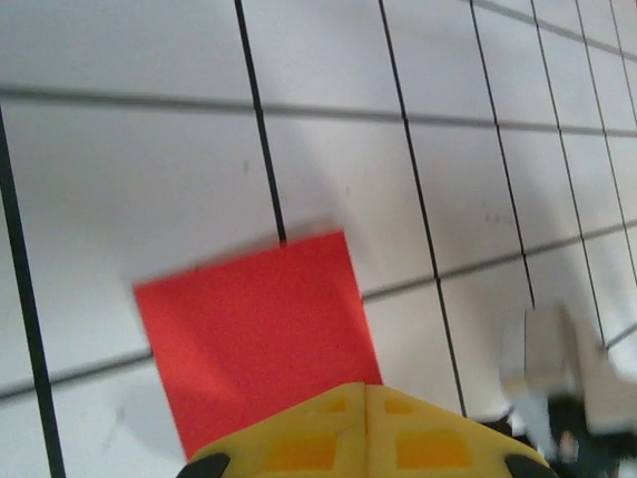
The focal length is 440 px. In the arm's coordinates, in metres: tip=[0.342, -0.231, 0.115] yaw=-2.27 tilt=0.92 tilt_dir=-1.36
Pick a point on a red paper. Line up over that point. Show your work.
Red paper: at (256, 333)
Spot straight below the gripper: (193, 378)
Gap right in the picture ≈ 0.026 m
Gap up in the picture ≈ 0.018 m
Picture right, in the arm's axes = (cos(yaw), sin(yaw)) = (cos(-2.27), sin(-2.27)) = (-0.644, -0.765)
Picture up, in the arm's axes = (-sin(yaw), cos(yaw)) = (0.765, -0.644)
Move = gap right * picture right + gap up * picture up = 0.026 * (-0.644, -0.765) + 0.018 * (0.765, -0.644) = (-0.003, -0.031) m
New position = tip + move = (0.342, -0.231) + (-0.003, -0.031) = (0.339, -0.262) m
Distance to move = sqrt((-0.003)^2 + (-0.031)^2) = 0.031 m
Lined up to begin with (within 0.02 m)? 0.031 >= 0.02, so no
